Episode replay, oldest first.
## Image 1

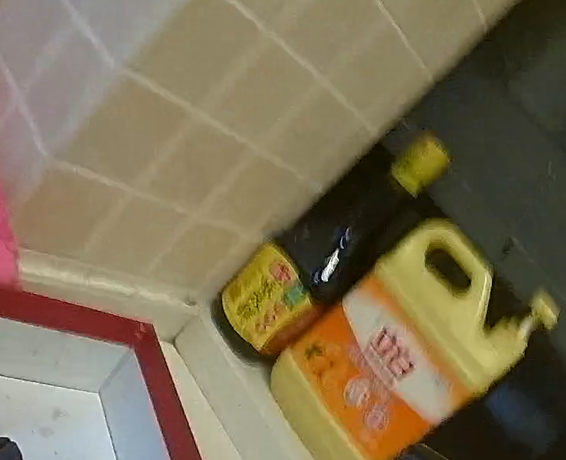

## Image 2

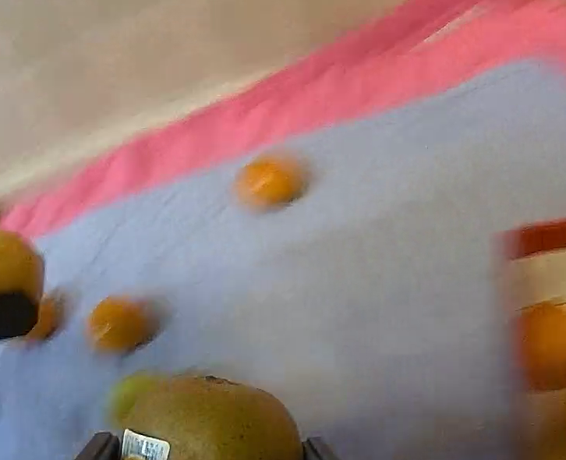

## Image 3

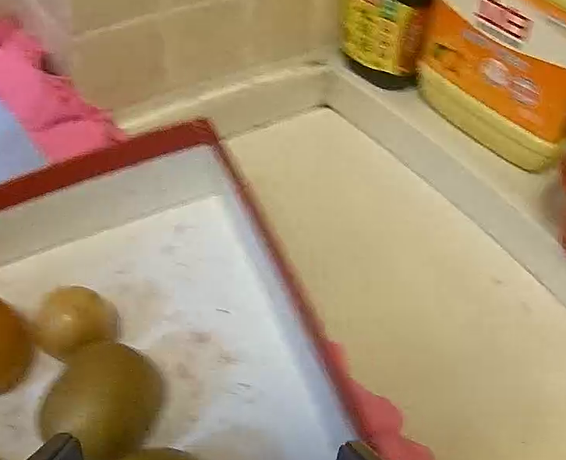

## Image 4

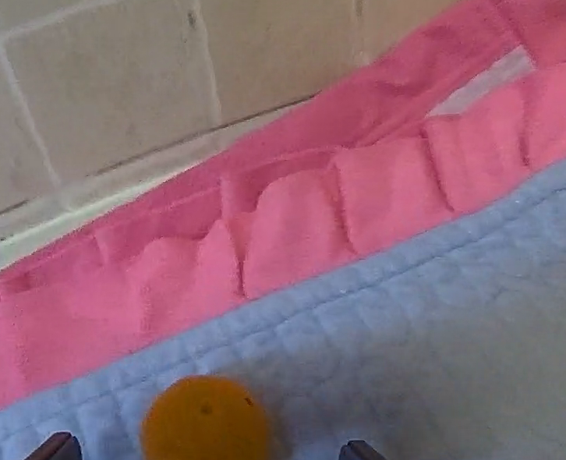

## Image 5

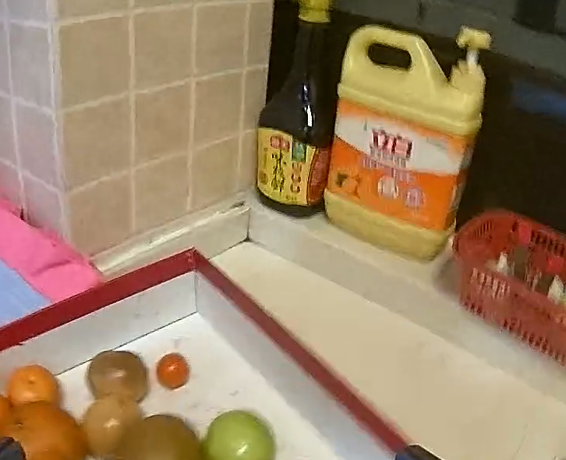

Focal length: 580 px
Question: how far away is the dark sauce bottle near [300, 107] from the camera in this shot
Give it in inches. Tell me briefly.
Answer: 24.2 inches.

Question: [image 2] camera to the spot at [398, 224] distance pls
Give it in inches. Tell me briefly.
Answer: Around 14.2 inches.

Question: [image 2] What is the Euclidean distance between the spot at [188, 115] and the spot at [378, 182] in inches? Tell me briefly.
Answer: 6.8 inches

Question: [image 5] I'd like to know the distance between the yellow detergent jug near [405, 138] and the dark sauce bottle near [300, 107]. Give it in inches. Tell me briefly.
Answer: Best guess: 4.8 inches.

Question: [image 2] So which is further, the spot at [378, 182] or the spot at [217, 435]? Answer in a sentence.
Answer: That would be the spot at [378, 182].

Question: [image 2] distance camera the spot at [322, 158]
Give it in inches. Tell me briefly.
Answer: 16.3 inches.

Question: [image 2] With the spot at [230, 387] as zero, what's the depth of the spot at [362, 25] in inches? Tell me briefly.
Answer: 12.8 inches, approximately.

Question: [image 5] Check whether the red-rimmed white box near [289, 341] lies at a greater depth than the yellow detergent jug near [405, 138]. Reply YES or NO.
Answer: NO

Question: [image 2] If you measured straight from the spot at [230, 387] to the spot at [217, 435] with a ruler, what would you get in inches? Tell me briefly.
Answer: Roughly 0.6 inches.

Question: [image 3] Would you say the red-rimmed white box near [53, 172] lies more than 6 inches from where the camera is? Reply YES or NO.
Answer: YES

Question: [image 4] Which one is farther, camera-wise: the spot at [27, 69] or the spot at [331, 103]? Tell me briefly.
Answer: Looks like the spot at [331, 103].

